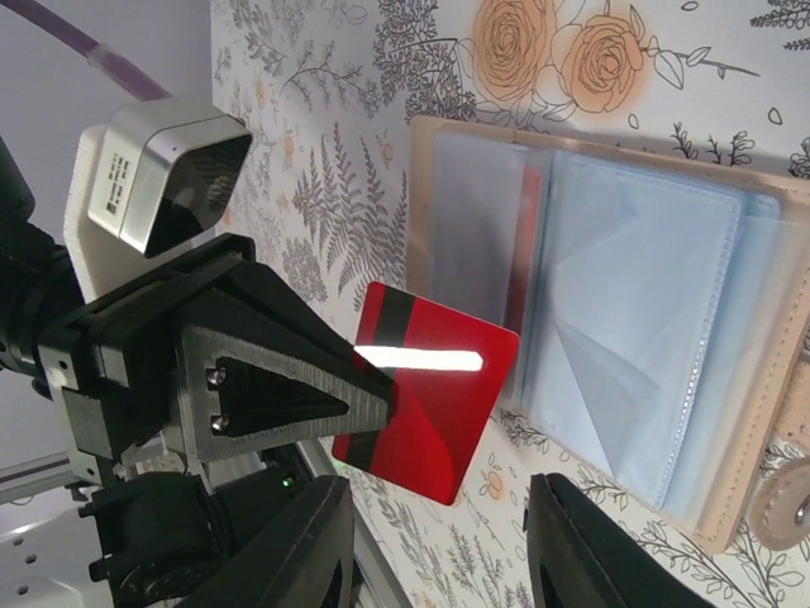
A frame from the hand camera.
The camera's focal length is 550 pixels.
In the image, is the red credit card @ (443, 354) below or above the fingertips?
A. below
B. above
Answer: B.
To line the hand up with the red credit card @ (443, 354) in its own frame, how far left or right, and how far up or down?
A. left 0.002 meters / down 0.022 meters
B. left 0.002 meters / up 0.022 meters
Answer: A.
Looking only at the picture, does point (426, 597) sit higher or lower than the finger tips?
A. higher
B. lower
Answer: B.
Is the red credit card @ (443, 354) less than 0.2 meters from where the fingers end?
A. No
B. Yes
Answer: B.
